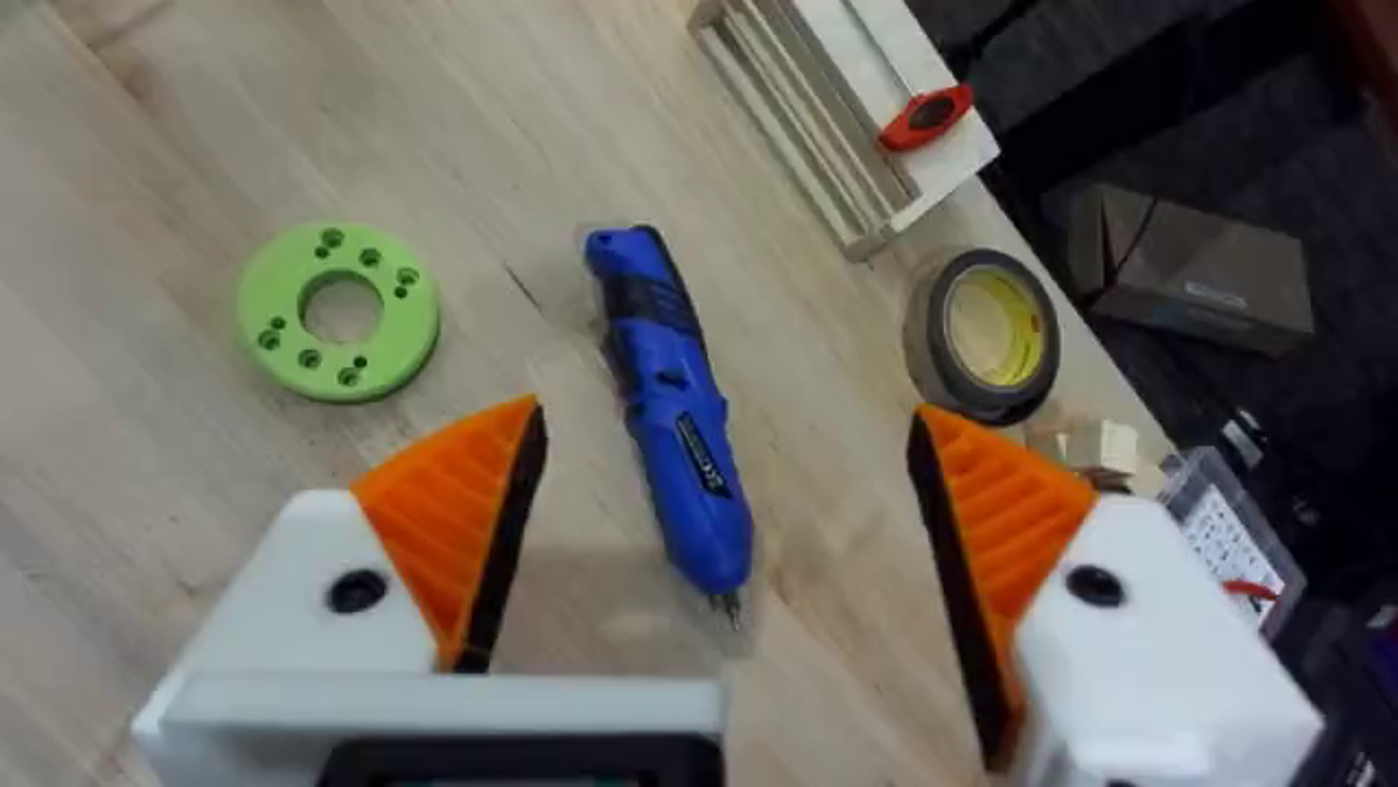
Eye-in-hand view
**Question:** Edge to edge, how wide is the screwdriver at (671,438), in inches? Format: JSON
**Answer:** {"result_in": 2.1}

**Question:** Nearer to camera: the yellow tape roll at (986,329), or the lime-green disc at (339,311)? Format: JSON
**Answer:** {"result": "lime-green disc"}

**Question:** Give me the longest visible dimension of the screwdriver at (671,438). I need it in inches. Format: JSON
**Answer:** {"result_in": 8.8}

